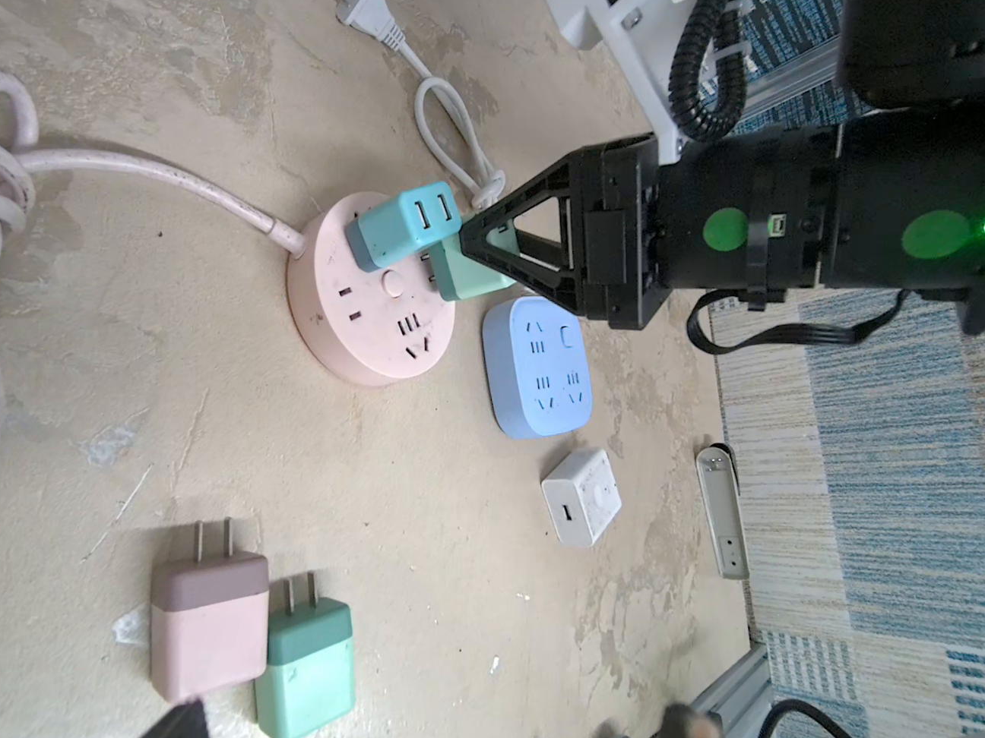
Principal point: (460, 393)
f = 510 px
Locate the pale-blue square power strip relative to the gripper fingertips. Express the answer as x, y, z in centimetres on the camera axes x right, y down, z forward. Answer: (7.4, -6.3, 27.6)
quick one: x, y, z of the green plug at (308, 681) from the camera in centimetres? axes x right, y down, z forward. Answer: (-5.6, 12.4, 22.6)
